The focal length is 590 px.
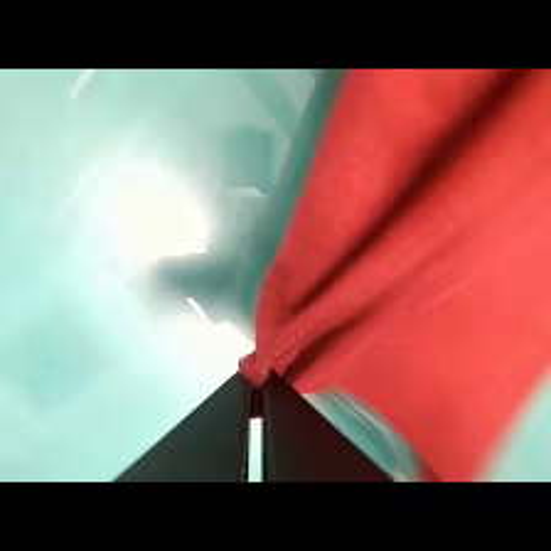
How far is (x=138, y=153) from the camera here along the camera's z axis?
0.769 feet

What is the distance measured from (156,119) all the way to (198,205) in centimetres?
3.7

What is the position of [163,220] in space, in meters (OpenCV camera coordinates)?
(-0.038, -0.026, 0.241)

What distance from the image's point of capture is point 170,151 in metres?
0.234

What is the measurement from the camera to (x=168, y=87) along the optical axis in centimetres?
22.8

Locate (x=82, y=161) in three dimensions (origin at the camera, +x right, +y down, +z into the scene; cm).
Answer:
(-6.9, -4.9, 23.5)

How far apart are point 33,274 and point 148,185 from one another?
0.062m

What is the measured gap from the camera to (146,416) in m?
0.264

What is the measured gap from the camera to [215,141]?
232 millimetres

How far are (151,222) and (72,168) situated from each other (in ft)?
0.123

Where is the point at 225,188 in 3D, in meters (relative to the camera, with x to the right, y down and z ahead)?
(-0.013, -0.039, 0.236)

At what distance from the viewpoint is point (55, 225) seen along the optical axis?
241 mm

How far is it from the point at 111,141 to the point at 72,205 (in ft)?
0.100

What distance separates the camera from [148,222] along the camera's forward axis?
0.241 metres

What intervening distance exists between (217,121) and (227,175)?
2.1cm

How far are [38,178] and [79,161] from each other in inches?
0.72

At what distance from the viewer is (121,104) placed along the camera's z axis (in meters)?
0.230

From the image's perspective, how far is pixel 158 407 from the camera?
26.3 cm
